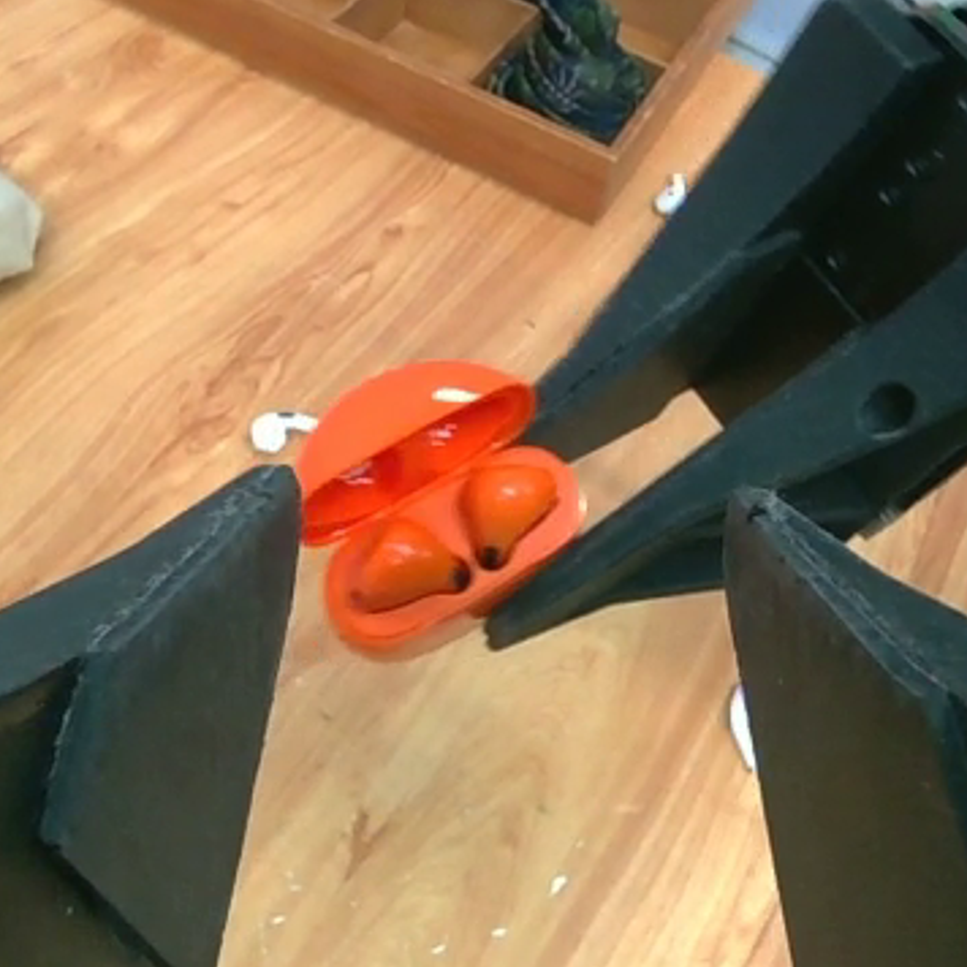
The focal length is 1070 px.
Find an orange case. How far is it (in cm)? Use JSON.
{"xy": [397, 446], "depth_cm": 17.8}
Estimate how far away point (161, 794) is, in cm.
9.7
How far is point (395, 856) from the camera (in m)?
0.370
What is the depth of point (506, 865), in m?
0.374
